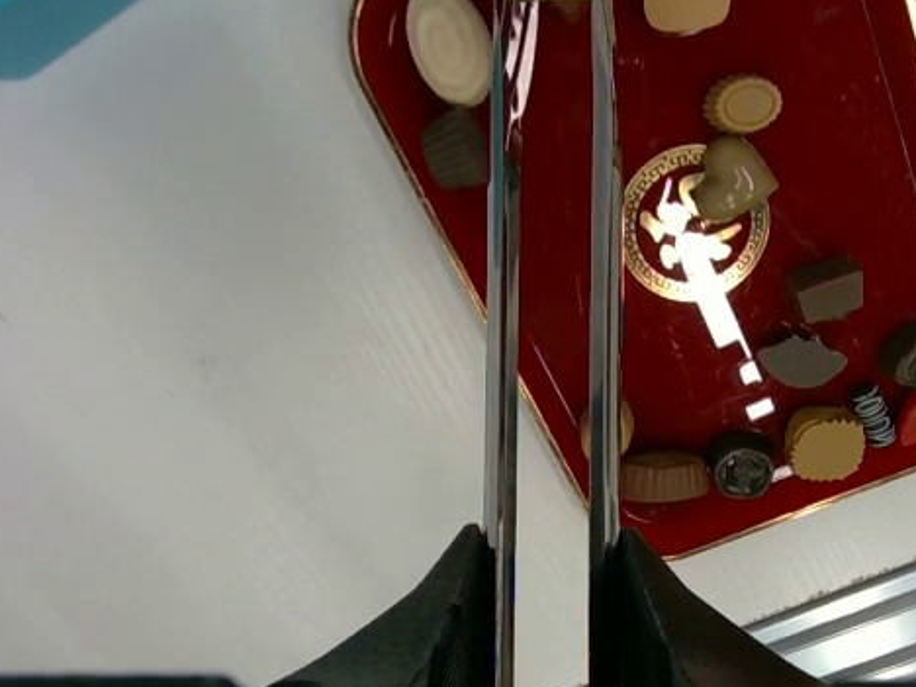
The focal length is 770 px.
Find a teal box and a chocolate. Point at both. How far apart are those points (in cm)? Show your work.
Teal box: at (6, 28), depth ~ 23.0 cm
Chocolate: at (828, 292), depth ~ 26.8 cm
Gap across the image ~ 27.0 cm
Depth gap = 26.8 - 23.0 = 3.8 cm
Straight-line distance = sqrt(gap across the image**2 + depth gap**2) = sqrt(27.0**2 + 3.8**2) = 27.3 cm
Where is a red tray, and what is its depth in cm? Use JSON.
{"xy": [860, 155], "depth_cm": 26.6}
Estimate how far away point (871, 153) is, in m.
0.27
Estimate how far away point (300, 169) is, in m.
0.28
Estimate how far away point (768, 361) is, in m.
0.29
